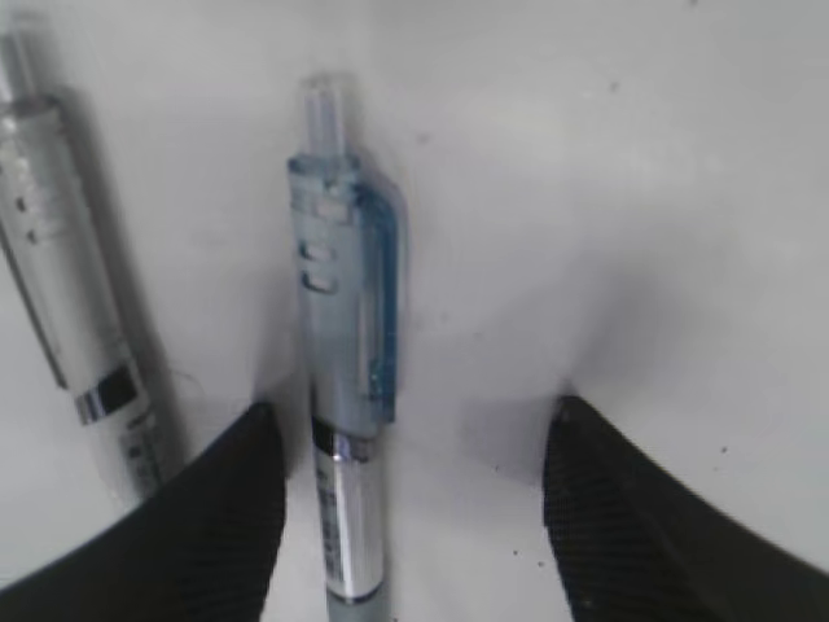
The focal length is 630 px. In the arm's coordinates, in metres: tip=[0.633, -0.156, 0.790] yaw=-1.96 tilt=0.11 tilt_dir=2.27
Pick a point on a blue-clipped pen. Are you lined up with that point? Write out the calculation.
Blue-clipped pen: pixel (343, 390)
Where the gripper would land: (411, 419)
Gap right in the picture ≈ -0.011 m
Gap up in the picture ≈ 0.014 m
Picture right, in the arm's axes = (cos(yaw), sin(yaw)) = (cos(-1.96), sin(-1.96)) = (-0.379, -0.925)
Picture up, in the arm's axes = (-sin(yaw), cos(yaw)) = (0.925, -0.379)
Move = gap right · picture right + gap up · picture up = -0.011 · (-0.379, -0.925) + 0.014 · (0.925, -0.379) = (0.017, 0.005) m
New position = tip + move = (0.633, -0.156) + (0.017, 0.005) = (0.650, -0.151) m
Length of the move = √(0.017² + 0.005²) = 0.018 m
Lined up (within 0.02 m)? 0.018 < 0.02, so yes
